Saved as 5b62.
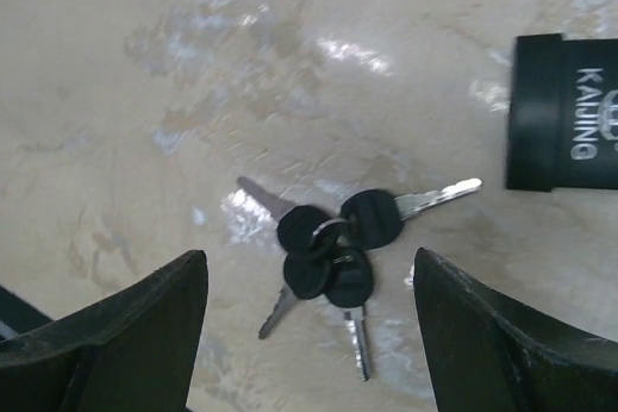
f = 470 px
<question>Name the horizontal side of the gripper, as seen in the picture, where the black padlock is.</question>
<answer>right</answer>
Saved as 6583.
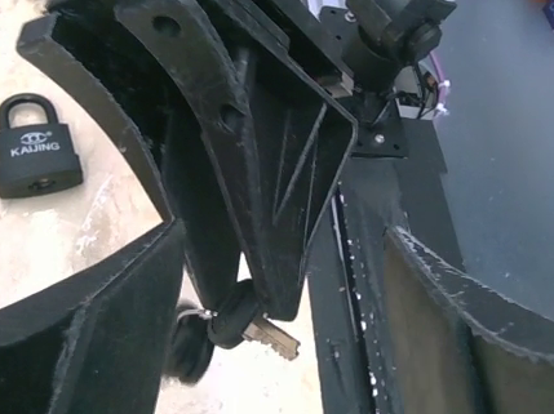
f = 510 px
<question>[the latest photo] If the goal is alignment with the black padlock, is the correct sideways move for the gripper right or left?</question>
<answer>left</answer>
